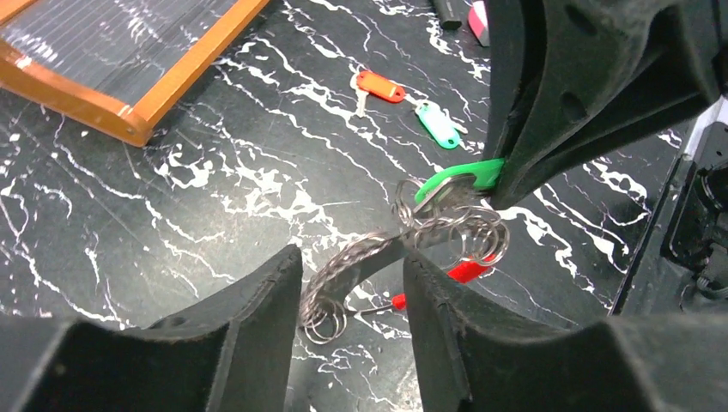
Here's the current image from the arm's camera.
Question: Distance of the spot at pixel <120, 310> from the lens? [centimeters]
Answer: around 24.2 centimeters

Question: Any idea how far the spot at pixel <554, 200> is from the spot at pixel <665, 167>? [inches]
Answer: around 5.6 inches

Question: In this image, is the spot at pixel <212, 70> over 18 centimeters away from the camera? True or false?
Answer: true

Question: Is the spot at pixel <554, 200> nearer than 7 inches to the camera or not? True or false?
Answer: false

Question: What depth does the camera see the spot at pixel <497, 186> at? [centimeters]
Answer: around 14.8 centimeters

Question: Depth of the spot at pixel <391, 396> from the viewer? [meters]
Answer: around 0.240 meters

